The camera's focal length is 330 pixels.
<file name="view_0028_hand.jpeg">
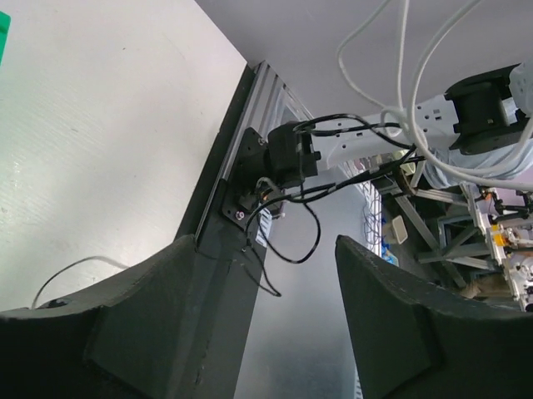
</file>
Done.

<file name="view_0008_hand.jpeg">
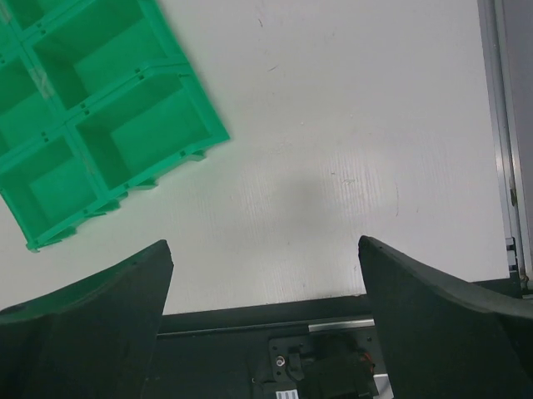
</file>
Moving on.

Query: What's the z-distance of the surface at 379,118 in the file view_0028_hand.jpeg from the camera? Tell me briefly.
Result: 18.8 inches or so.
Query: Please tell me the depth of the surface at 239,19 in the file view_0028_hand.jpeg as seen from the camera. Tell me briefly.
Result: 26.1 inches or so.
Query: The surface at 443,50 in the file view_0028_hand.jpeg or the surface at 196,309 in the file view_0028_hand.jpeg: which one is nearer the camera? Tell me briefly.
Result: The surface at 196,309 in the file view_0028_hand.jpeg is in front.
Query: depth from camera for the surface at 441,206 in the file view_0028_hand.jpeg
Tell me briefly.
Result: 132.6 inches or so.
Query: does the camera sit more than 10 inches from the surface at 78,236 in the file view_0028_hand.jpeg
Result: Yes.
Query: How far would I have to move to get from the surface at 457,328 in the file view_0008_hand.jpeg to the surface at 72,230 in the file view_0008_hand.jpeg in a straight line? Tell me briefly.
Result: That's roughly 21.7 inches.
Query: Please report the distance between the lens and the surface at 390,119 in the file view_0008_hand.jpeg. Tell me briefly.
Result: It's roughly 18.6 inches from the lens.
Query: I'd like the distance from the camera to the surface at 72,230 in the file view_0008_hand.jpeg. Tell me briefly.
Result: Depth: 19.8 inches.
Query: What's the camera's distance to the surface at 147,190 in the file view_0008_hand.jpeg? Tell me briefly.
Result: Its depth is about 20.4 inches.
